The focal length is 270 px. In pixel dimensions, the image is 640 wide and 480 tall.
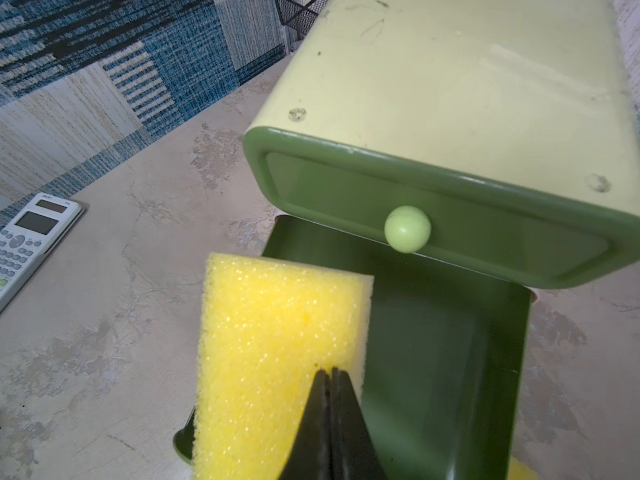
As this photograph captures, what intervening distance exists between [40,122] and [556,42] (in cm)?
61.1

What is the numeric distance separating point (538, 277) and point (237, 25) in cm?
64.3

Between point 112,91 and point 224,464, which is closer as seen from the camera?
point 224,464

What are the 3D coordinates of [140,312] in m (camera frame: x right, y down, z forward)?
(-0.218, 0.083, 0.340)

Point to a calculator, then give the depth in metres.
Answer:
[11,258], 0.370 metres

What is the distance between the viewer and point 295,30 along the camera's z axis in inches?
23.13

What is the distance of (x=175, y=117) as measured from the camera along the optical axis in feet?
1.80

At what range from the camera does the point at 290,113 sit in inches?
5.85

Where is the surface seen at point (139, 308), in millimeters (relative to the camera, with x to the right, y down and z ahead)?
(-221, 78, 343)

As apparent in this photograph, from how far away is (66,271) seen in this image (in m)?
0.37

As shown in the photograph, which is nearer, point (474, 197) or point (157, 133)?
point (474, 197)

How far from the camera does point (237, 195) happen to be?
0.42 m

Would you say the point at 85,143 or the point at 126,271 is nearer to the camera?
the point at 126,271

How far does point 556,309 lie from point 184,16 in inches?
26.90

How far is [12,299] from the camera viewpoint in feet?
1.18

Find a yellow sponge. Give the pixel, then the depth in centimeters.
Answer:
(271, 342), 11.1 centimeters

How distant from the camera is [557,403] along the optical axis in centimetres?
26.4

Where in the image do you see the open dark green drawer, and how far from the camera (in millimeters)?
(442, 355), 219 millimeters

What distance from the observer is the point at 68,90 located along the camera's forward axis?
0.41 meters

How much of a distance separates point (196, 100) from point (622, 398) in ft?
2.48
